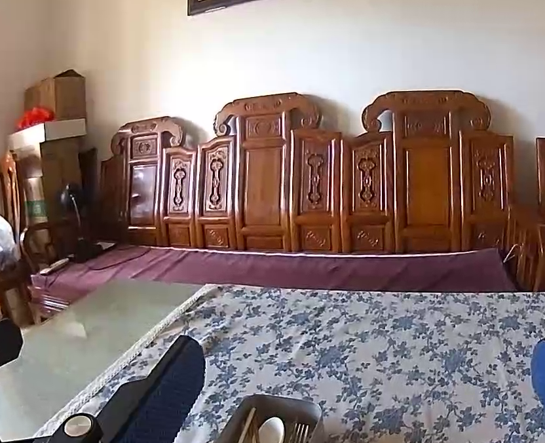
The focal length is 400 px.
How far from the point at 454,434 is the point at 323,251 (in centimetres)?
122.6

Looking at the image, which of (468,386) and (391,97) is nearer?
(468,386)

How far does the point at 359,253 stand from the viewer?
1.616m

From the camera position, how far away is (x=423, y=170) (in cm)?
151.1

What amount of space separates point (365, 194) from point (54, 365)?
128.6cm

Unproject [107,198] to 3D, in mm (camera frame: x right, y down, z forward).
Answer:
(-966, -129, 2197)

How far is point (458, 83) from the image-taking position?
4.764 ft

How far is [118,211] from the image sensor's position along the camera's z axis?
2161 mm

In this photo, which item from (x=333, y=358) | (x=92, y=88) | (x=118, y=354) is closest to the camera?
(x=333, y=358)

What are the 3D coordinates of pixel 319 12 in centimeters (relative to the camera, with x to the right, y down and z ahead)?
(16.9, -92.3, 161.5)

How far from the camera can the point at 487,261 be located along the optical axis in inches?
50.76

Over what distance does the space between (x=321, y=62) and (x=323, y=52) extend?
0.149 feet

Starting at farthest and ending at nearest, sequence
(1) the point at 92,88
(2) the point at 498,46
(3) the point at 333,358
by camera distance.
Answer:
(1) the point at 92,88 > (2) the point at 498,46 > (3) the point at 333,358

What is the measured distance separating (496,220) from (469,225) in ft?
0.357

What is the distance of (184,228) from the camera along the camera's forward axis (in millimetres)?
1966

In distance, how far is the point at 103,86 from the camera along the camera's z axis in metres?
2.174

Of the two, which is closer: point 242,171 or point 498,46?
point 498,46

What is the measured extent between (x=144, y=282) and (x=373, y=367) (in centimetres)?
80.8

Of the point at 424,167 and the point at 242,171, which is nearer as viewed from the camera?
the point at 424,167

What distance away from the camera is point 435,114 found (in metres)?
1.477

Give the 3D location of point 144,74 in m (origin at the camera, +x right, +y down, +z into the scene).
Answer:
(-0.734, -0.787, 2.041)

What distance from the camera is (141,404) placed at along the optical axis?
8.7cm

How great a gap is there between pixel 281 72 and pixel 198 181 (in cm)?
64.7
